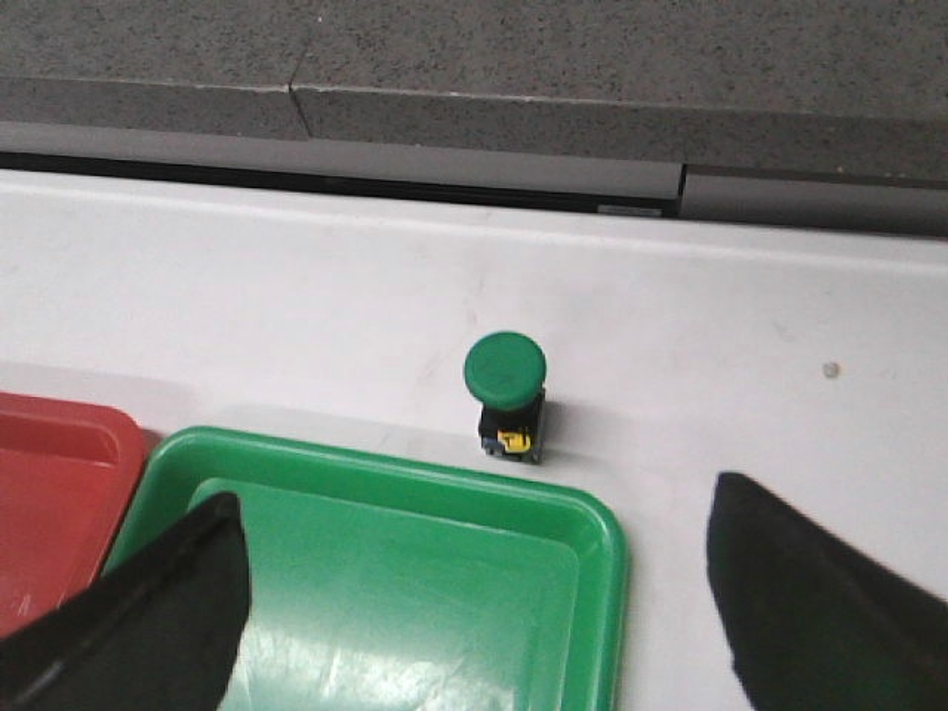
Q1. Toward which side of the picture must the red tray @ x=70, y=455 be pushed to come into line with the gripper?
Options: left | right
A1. right

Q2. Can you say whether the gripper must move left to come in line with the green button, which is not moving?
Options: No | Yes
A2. No

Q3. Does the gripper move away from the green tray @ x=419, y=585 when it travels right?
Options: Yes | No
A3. Yes

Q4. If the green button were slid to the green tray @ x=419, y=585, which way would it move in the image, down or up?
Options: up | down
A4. down

